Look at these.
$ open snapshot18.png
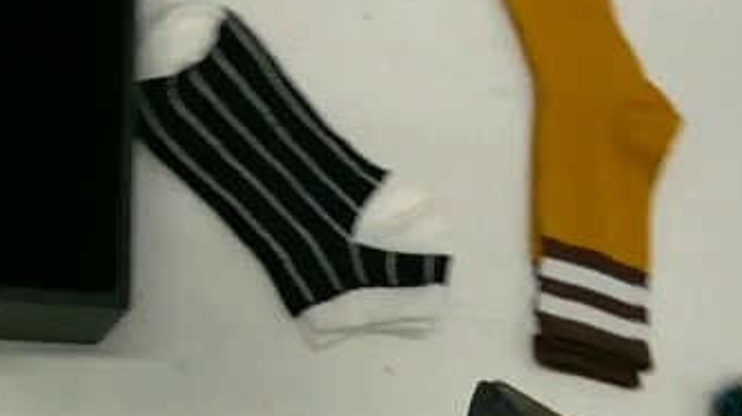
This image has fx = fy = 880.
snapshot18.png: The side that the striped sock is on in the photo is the left.
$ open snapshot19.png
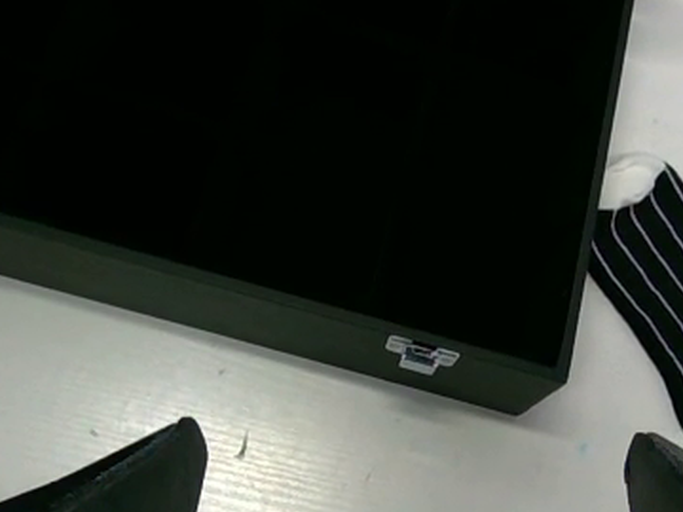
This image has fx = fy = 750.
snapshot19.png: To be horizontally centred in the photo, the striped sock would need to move left.
